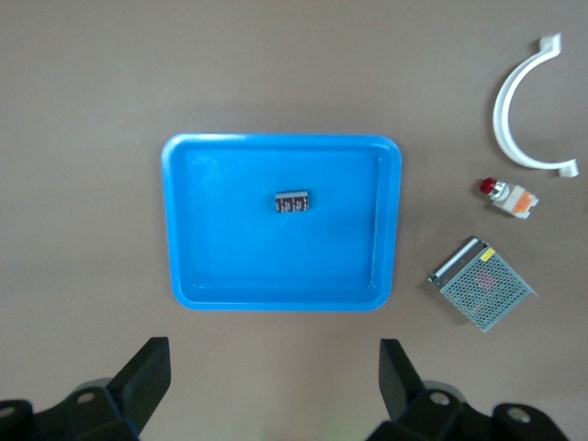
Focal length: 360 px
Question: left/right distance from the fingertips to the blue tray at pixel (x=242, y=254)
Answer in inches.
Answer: 3.0 in left

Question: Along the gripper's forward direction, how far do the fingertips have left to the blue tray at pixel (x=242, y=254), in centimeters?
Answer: around 39.0 cm

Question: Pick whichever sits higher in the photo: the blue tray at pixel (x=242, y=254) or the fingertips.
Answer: the blue tray at pixel (x=242, y=254)

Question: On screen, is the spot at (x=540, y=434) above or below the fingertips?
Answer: below

